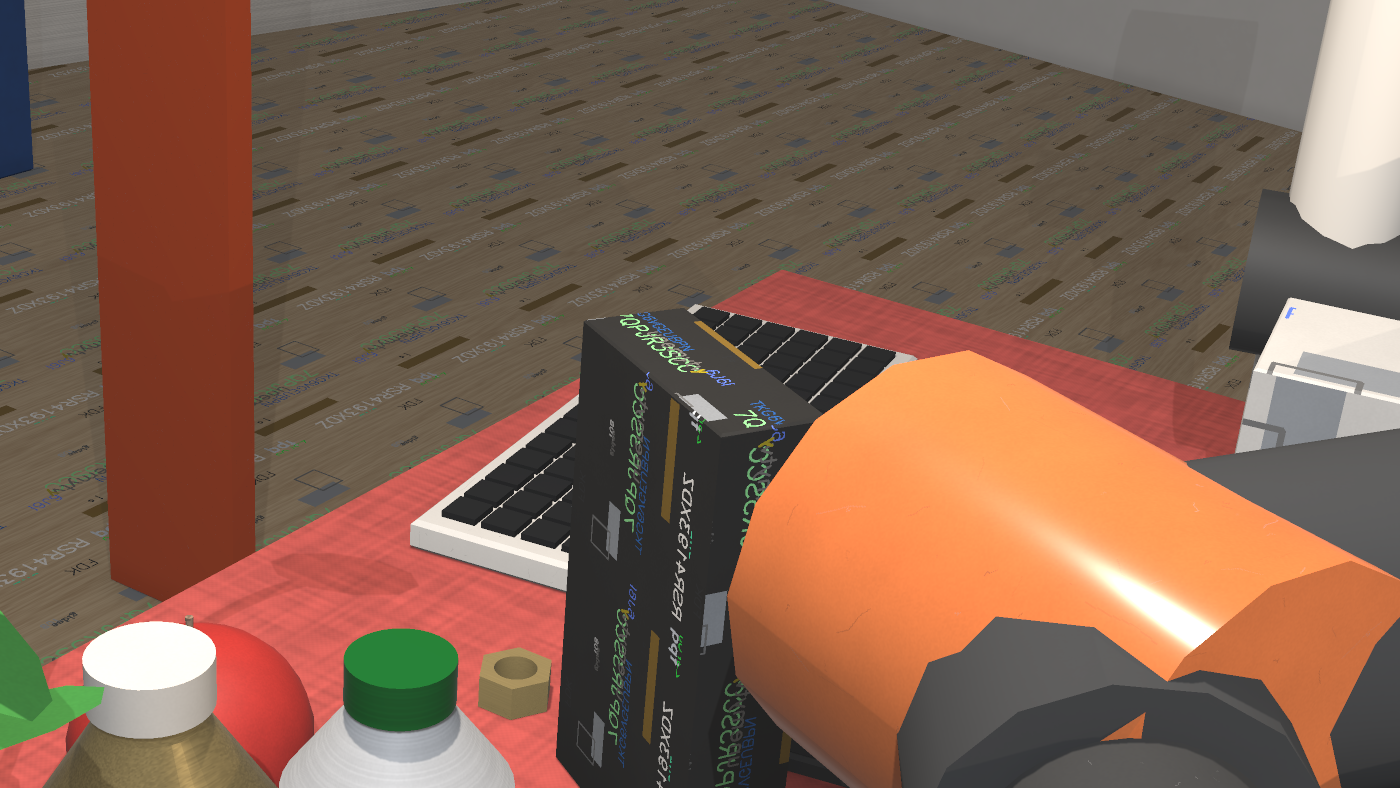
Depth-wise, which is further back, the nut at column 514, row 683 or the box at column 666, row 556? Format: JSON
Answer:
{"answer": "nut"}
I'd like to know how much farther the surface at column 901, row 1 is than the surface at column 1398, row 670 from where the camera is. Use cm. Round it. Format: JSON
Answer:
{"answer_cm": 448}
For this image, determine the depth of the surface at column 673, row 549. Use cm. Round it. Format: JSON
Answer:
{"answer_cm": 61}
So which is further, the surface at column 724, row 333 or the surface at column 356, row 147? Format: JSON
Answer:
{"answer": "surface at column 356, row 147"}
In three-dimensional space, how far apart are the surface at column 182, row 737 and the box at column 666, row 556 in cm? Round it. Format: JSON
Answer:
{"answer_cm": 19}
